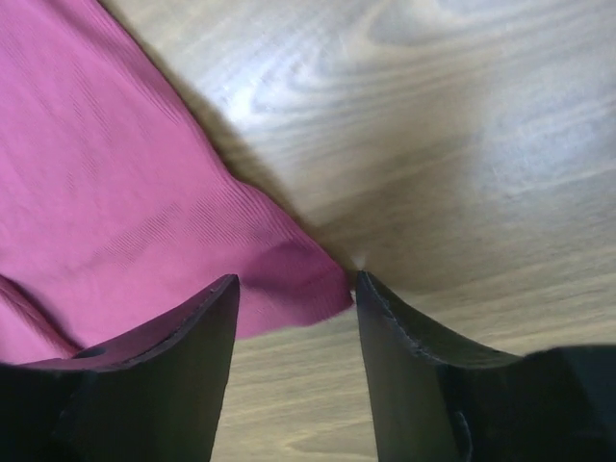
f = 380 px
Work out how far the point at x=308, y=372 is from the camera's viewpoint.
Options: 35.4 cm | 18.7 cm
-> 18.7 cm
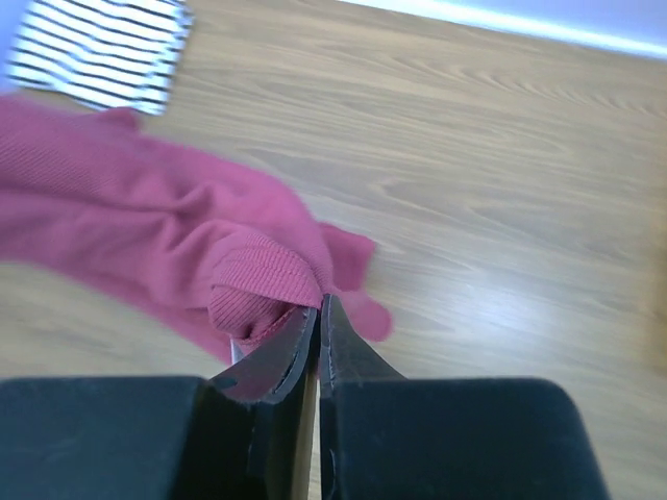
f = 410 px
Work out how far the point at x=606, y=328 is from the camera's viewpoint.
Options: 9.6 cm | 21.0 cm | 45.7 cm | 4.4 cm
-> 45.7 cm
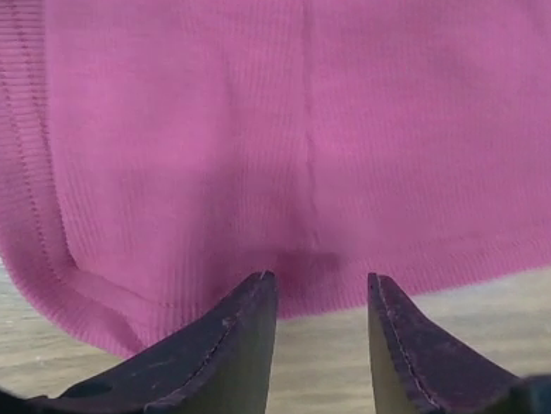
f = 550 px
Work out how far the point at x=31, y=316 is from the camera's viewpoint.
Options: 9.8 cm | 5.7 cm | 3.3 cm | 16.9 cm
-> 16.9 cm
